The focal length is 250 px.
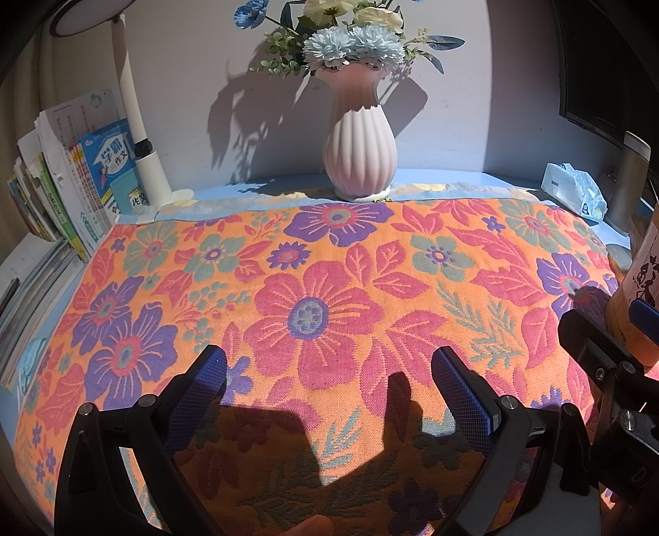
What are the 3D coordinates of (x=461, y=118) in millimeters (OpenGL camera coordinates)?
(227, 264, -323)

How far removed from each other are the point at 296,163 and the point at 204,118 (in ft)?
0.635

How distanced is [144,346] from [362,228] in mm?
231

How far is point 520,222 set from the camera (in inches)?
9.25

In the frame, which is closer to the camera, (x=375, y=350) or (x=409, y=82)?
(x=375, y=350)

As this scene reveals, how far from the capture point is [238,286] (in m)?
0.207

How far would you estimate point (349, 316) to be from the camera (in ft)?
0.562

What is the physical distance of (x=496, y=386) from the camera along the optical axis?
4.61 inches

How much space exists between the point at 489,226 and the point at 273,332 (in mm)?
244

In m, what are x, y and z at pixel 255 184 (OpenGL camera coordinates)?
(-0.124, 0.157, -0.408)

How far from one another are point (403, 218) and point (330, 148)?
0.377ft

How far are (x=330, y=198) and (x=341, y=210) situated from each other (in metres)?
0.049

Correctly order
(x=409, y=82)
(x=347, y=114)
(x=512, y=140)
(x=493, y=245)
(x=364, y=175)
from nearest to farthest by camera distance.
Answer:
(x=493, y=245) < (x=347, y=114) < (x=364, y=175) < (x=409, y=82) < (x=512, y=140)

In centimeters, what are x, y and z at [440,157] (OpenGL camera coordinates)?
(19.8, 20.7, -37.7)

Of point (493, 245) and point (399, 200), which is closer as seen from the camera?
point (493, 245)

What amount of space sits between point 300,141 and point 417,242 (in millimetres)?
278

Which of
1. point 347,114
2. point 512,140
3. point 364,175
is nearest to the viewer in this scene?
point 347,114

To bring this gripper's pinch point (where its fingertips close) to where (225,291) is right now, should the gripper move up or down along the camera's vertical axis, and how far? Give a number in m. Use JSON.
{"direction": "up", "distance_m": 0.021}

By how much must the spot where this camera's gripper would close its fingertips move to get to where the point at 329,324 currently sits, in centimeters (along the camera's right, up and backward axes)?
(0.2, 0.2, -3.9)

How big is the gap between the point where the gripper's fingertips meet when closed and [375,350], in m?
0.037

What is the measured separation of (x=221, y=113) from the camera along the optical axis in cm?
34.2

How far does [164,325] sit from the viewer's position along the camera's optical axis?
7.02 inches

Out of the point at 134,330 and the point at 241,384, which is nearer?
the point at 241,384

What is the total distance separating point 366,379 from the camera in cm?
13.6

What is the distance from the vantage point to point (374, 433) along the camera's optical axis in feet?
0.366

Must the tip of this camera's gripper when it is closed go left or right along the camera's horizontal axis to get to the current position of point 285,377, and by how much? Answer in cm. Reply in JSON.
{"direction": "left", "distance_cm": 2.5}

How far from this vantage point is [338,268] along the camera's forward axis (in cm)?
20.9
